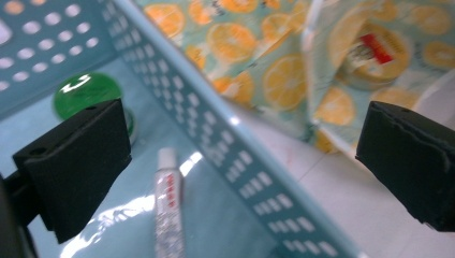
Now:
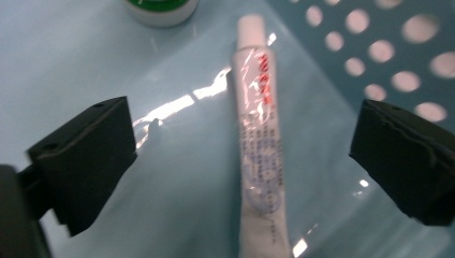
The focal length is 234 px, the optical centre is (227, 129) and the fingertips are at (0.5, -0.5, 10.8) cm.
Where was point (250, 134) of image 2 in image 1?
[160, 229]
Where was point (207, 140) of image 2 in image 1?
[137, 232]
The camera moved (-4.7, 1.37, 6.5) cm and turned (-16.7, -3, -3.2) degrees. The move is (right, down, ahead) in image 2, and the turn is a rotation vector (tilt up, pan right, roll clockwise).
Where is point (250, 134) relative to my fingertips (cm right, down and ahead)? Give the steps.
Match in image 1: (160, 229)
Lens distortion: small
Corrected for the turn = (160, 229) rotated by (16.7, 3, 3.2) degrees = (174, 152)
Disparity in x = 174 − 250 = -76 px
Pixels from centre = 174 − 227 = -53 px
Depth = (focal length × move right − pixels from centre × move ahead) ÷ disparity = (234 × (-4.7) − (-53) × 6.5) ÷ (-76) = (-1099.8 − (-344.5)) ÷ (-76) = -755.3 ÷ (-76) = 9.9 cm
Right of the camera = (x − centre x) × depth ÷ focal length = (250 − 227) × 9.9 ÷ 234 = 1.0 cm
Down from the camera = (y − centre y) × depth ÷ focal length = (134 − 129) × 9.9 ÷ 234 = 0.2 cm
From the fingertips = (right, down, depth) − fingertips = (1.0, 0.2, 9.9) − (0.5, -0.5, 10.8) = (0.5, 0.7, -0.9) cm
Between the fingers? yes
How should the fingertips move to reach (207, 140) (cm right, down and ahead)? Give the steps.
Match in image 1: (137, 232)
Lens distortion: small
Corrected for the turn = (137, 232) rotated by (16.7, 3, 3.2) degrees = (154, 153)
Disparity in x = 154 − 207 = -53 px
Pixels from centre = 154 − 227 = -73 px
Depth = (focal length × move right − pixels from centre × move ahead) ÷ disparity = (234 × (-4.7) − (-73) × 6.5) ÷ (-53) = (-1099.8 − (-474.5)) ÷ (-53) = -625.3 ÷ (-53) = 11.8 cm
Right of the camera = (x − centre x) × depth ÷ focal length = (207 − 227) × 11.8 ÷ 234 = -1.0 cm
Down from the camera = (y − centre y) × depth ÷ focal length = (140 − 129) × 11.8 ÷ 234 = 0.6 cm
From the fingertips = (right, down, depth) − fingertips = (-1.0, 0.6, 11.8) − (0.5, -0.5, 10.8) = (-1.5, 1.1, 1.0) cm
Between the fingers? maybe
